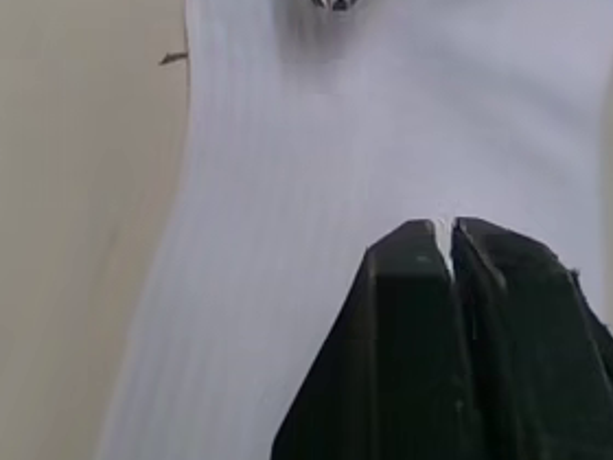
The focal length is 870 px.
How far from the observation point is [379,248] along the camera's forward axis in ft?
0.283

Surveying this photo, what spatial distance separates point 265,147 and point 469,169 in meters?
0.041

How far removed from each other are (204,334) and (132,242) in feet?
0.087

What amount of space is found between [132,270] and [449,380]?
0.107 metres

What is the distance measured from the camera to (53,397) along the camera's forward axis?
0.499 ft

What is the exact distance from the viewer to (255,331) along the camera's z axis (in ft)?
0.503

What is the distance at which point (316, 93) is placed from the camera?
7.25 inches

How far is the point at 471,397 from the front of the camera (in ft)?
0.216

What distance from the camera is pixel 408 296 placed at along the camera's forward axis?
0.245 feet

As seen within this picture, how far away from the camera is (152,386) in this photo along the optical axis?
14.9cm

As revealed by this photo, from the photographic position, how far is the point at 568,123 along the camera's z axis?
175 mm

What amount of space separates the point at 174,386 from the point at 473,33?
100mm

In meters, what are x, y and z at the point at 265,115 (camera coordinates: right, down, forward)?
(-0.008, -0.024, 0.183)

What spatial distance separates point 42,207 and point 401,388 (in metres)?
0.128

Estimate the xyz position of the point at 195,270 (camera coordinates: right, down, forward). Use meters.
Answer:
(-0.020, 0.007, 0.162)

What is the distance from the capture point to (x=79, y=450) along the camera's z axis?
0.145 m

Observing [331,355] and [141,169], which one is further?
[141,169]

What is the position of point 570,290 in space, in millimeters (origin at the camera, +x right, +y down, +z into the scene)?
(23, 5, 74)

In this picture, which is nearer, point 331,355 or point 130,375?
point 331,355

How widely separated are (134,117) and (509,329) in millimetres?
133
